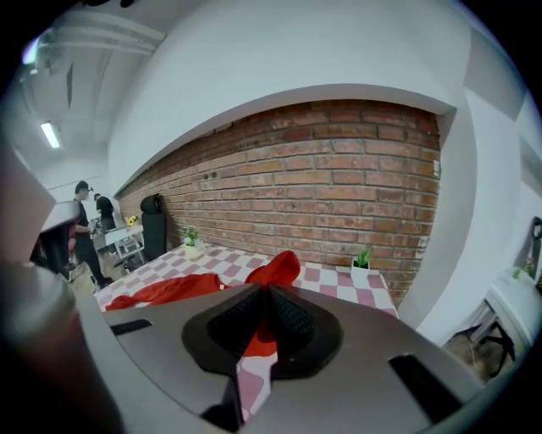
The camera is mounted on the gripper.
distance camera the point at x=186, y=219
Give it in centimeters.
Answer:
Around 89.6cm.
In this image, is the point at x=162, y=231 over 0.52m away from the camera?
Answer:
Yes.
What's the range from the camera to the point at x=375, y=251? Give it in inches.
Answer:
Around 17.6in.
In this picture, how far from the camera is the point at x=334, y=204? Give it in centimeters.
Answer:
Around 47.4cm.
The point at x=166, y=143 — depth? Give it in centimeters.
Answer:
Around 56.7cm.
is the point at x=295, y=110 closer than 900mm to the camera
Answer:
Yes.
